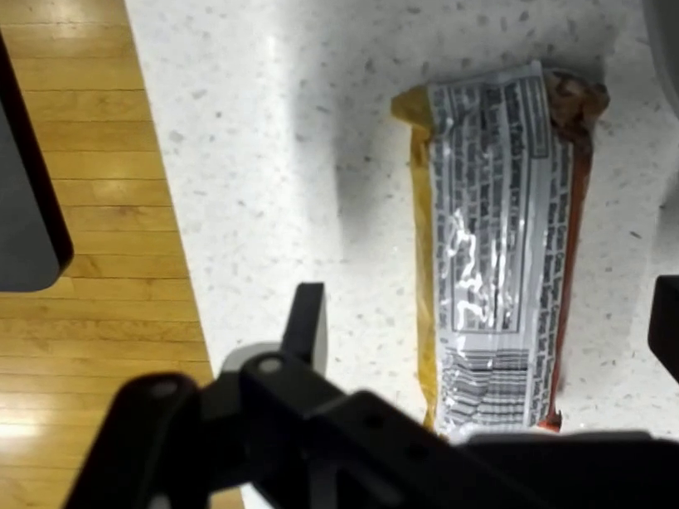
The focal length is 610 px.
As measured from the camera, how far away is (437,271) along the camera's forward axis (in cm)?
15.9

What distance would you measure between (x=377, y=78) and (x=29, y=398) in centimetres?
172.0

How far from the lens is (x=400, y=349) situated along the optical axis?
20.6 centimetres

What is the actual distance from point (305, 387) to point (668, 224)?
0.123 metres

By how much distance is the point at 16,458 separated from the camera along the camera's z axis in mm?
1767

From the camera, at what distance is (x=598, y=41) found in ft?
0.471

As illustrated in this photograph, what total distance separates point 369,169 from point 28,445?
186.4 centimetres

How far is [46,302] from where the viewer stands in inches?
56.14

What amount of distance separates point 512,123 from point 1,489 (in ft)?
6.994

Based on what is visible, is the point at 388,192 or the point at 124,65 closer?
the point at 388,192

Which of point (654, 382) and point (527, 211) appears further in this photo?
point (654, 382)

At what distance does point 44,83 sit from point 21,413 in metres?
0.947

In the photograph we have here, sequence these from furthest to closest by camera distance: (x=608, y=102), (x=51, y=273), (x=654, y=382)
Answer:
(x=51, y=273), (x=654, y=382), (x=608, y=102)

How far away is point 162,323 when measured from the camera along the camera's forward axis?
1428mm

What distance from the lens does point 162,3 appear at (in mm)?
152

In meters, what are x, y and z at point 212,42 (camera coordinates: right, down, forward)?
(-0.032, -0.054, 0.155)

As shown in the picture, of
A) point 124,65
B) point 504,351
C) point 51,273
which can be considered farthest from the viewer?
point 124,65

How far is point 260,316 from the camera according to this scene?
8.04 inches

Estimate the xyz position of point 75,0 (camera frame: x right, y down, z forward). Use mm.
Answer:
(-445, -429, 1036)

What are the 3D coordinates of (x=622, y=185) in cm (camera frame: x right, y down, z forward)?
(7.9, -1.9, 16.4)

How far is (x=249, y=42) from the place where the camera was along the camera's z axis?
0.154 metres

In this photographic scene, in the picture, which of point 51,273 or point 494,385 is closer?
point 494,385
